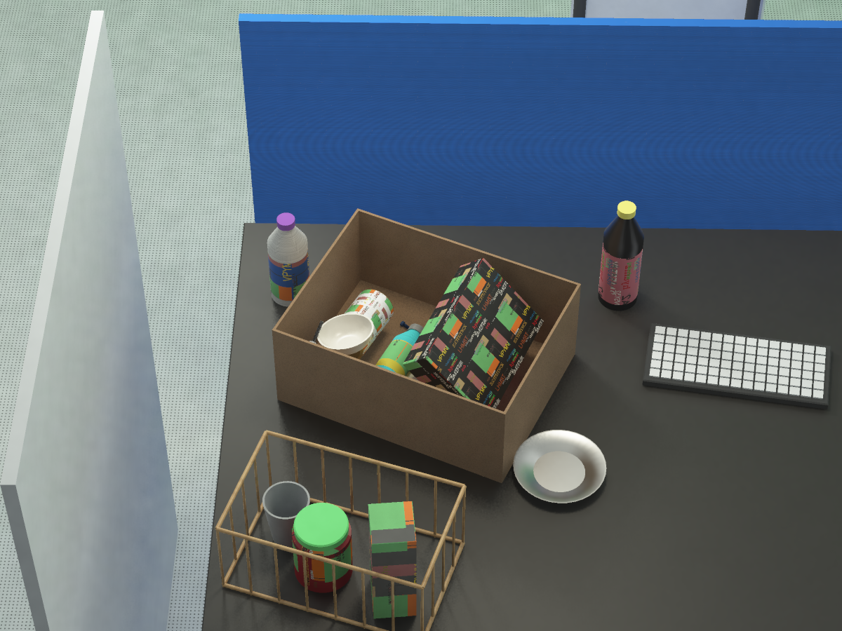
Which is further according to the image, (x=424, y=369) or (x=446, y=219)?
(x=446, y=219)

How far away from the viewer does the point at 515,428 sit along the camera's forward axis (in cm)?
324.0

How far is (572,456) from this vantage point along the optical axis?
3.308 metres

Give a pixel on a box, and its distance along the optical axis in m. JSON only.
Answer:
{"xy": [474, 336], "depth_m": 3.286}

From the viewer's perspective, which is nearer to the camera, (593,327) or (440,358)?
(440,358)

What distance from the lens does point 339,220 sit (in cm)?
398.0

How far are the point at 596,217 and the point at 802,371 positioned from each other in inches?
26.81

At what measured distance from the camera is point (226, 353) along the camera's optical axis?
4688 millimetres

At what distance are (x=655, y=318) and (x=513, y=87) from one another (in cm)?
51.8

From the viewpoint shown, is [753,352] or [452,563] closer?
[452,563]

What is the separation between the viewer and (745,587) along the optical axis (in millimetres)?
3144

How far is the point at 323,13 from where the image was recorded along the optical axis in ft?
18.013

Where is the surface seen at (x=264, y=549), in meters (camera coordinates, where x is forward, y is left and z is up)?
(3.190, 0.240, -0.359)

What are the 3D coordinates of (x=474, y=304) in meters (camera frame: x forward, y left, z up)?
(3.299, -0.085, 0.017)

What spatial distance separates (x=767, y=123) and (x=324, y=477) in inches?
44.97

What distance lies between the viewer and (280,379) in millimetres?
3348

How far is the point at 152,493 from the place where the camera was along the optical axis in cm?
396.5

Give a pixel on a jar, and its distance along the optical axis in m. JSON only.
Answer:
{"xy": [323, 540], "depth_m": 3.053}

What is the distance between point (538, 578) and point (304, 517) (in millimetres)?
371
